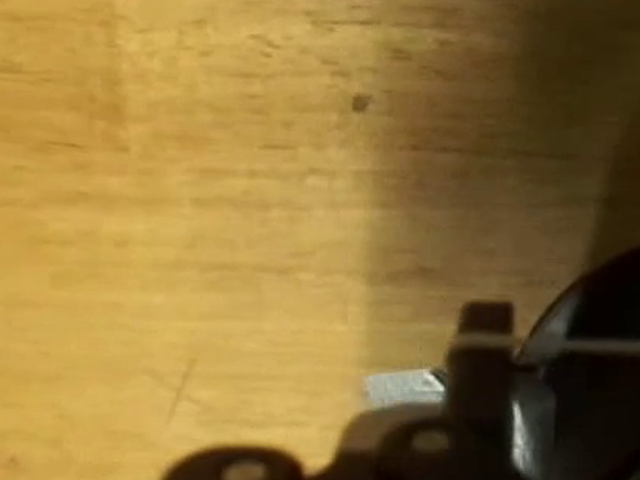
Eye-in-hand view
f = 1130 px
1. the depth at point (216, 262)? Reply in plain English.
0.272 m, roughly.
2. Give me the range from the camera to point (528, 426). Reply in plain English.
About 0.263 m.
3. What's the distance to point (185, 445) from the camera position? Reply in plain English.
Looks like 0.288 m.
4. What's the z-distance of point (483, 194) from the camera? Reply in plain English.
That's 0.253 m.
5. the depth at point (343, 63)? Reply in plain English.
Around 0.251 m.
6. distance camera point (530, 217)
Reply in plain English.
Maybe 0.253 m.
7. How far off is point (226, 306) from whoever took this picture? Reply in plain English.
Roughly 0.275 m from the viewpoint.
